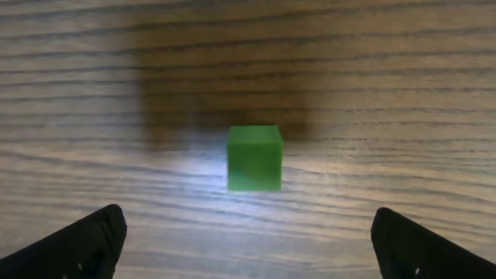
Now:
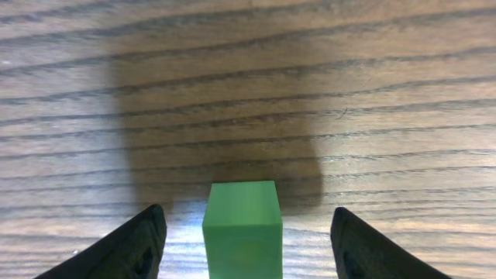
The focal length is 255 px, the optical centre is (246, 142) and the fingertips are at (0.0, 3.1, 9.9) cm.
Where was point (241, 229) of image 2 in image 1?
[252, 147]
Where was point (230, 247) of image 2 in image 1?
[244, 161]
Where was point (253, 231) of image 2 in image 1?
[261, 149]
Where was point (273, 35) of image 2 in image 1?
[279, 13]
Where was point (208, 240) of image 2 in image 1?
[229, 154]
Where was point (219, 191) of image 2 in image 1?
[237, 129]
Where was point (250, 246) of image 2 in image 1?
[258, 160]
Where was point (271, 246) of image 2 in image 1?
[273, 160]
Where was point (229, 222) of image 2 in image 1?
[246, 141]
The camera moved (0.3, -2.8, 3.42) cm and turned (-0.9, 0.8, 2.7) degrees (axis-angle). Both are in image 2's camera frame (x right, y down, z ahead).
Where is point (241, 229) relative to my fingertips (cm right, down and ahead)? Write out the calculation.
Match in image 1: (252, 147)
Lens distortion: small
Without the rotation = (252, 147) rotated by (0.9, -0.8, -2.7) degrees = (249, 143)
Shift in y = 143 - 229 = -86 px
Pixels from centre = 143 - 142 = 1 px
Depth = (focal length * move down - pixels from centre * move ahead) / shift = (255 * (-2.8) - 1 * 3.42) / (-86) = (-714 - 3.42) / (-86) = -717.42 / (-86) = 8.3 cm
Right of the camera = (x - centre x) * depth / focal length = (241 - 246) * 8.3 / 255 = -0.2 cm
Down from the camera = (y - centre y) * depth / focal length = (229 - 142) * 8.3 / 255 = 2.8 cm
Offset = (right, down, depth) - fingertips = (-0.2, 2.8, 8.3) - (0.0, 3.1, 9.9) = (-0.2, -0.3, -1.6) cm
Between the fingers? yes
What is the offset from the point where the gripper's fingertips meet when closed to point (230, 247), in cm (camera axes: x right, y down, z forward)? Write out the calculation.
Match in image 1: (244, 161)
Lens distortion: small
Without the rotation = (244, 161) rotated by (0.9, -0.8, -2.7) degrees = (241, 157)
Shift in y = 157 - 247 = -90 px
Pixels from centre = 157 - 142 = 15 px
Depth = (focal length * move down - pixels from centre * move ahead) / shift = (255 * (-2.8) - 15 * 3.42) / (-90) = (-714 - 51.3) / (-90) = -765.3 / (-90) = 8.5 cm
Right of the camera = (x - centre x) * depth / focal length = (230 - 246) * 8.5 / 255 = -0.5 cm
Down from the camera = (y - centre y) * depth / focal length = (247 - 142) * 8.5 / 255 = 3.5 cm
Offset = (right, down, depth) - fingertips = (-0.5, 3.5, 8.5) - (0.0, 3.1, 9.9) = (-0.5, 0.4, -1.4) cm
Between the fingers? yes
